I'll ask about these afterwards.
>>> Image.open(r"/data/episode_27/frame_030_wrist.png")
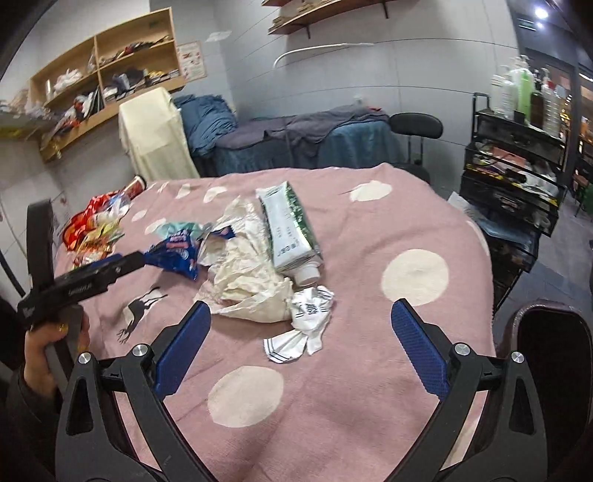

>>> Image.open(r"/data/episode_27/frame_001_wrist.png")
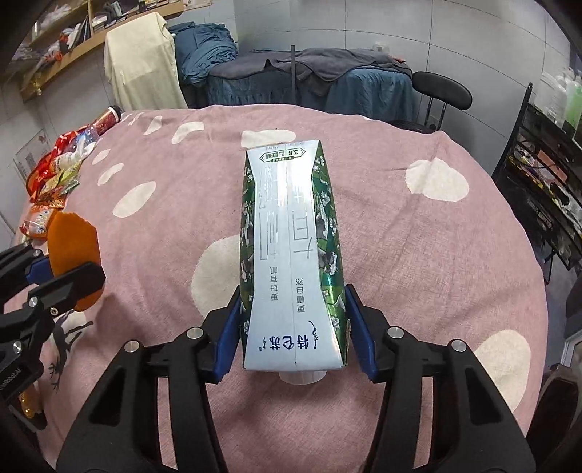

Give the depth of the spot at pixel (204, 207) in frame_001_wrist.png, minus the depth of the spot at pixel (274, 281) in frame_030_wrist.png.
-47 mm
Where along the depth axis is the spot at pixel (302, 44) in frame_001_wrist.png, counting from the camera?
approx. 1299 mm
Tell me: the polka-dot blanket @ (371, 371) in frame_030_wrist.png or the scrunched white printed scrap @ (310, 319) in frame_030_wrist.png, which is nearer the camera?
the polka-dot blanket
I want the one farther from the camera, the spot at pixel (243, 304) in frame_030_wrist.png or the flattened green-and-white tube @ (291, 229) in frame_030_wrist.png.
the flattened green-and-white tube @ (291, 229) in frame_030_wrist.png
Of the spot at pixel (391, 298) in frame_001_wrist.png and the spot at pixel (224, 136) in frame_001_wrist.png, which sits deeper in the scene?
the spot at pixel (224, 136) in frame_001_wrist.png
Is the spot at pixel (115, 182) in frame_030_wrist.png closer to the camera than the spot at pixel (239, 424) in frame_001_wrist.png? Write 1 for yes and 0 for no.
0
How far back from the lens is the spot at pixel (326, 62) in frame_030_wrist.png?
approx. 1277 mm
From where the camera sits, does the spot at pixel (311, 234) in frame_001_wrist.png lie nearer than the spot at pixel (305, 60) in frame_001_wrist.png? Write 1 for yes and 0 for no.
1
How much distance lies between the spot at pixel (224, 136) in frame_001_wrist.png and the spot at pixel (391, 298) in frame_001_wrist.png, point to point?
approx. 278 mm
